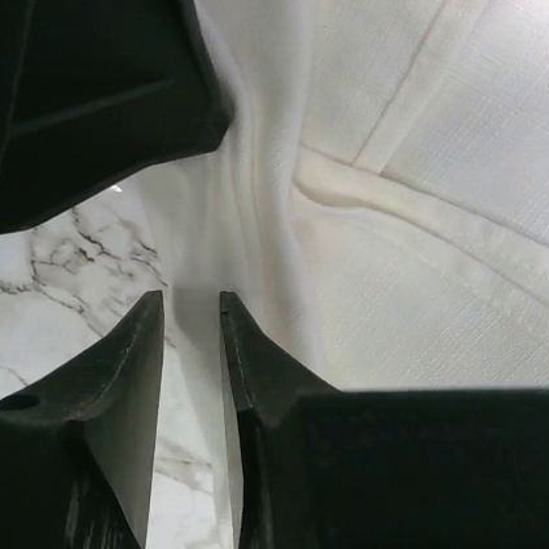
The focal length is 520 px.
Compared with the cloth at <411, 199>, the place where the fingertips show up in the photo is lower.
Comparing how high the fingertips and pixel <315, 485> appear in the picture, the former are higher.
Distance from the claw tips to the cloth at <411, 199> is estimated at 7.4cm.
